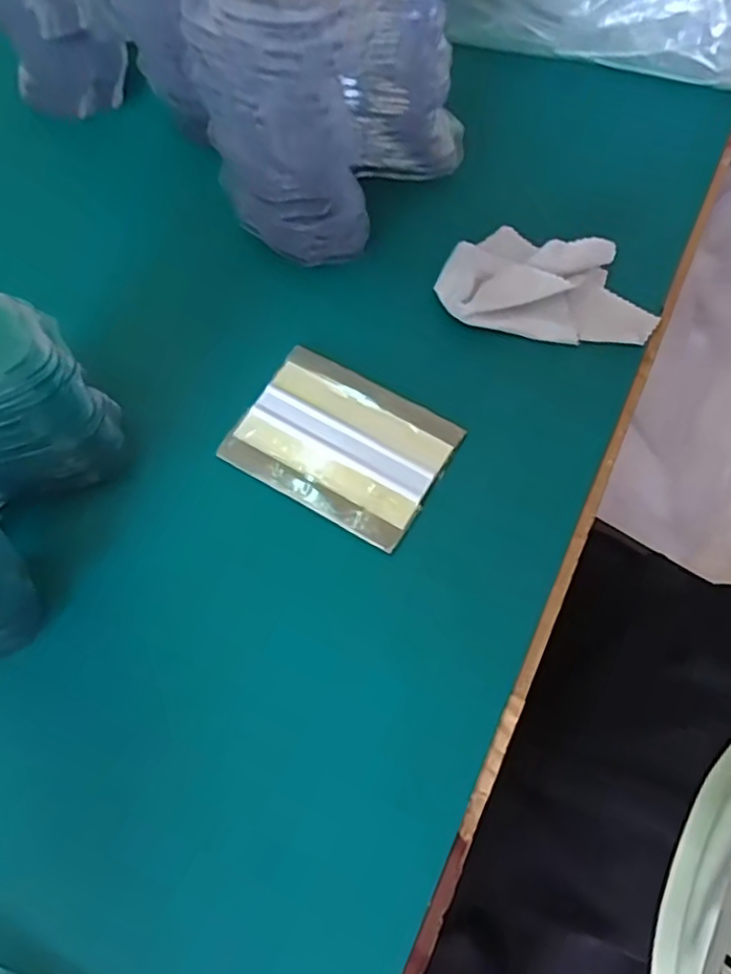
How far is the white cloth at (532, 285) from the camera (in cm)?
35.6
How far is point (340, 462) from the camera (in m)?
0.327
